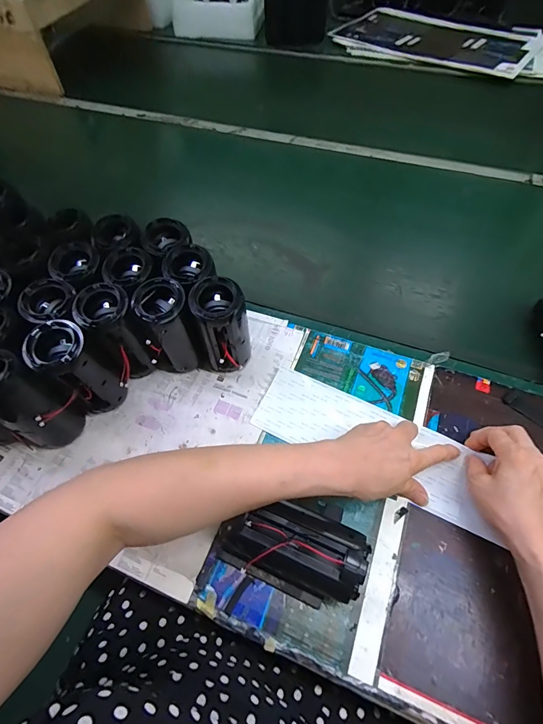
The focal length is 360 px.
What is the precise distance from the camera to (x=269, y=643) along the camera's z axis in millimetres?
350

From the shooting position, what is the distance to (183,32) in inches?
54.29

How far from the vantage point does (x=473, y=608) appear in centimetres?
35.8

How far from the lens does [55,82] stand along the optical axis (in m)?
1.093

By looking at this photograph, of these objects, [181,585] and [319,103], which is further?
[319,103]

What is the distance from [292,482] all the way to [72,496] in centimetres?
18.3

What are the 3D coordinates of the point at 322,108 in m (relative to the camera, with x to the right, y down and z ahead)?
(0.204, -1.018, 1.437)

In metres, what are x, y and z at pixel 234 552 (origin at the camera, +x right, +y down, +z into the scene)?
(-0.040, 0.209, 0.393)

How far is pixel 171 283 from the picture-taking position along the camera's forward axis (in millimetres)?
417

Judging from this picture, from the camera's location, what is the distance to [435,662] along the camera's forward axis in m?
0.338

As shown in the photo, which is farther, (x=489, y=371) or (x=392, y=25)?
(x=392, y=25)

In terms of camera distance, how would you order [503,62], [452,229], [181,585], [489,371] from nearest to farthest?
[181,585]
[489,371]
[452,229]
[503,62]

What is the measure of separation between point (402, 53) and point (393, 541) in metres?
1.461

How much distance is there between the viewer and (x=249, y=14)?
1.319 m

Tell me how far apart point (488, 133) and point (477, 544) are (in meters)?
1.399

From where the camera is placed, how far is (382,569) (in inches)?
14.91

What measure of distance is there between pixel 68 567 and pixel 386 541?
31.0cm

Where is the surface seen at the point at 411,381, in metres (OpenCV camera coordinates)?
(0.195, 0.027, 0.499)

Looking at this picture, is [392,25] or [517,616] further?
[392,25]

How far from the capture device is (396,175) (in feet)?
2.632

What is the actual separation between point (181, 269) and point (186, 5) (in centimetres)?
155.8

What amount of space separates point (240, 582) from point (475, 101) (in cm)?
154.7

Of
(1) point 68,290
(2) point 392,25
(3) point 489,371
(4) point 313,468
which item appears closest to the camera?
(4) point 313,468
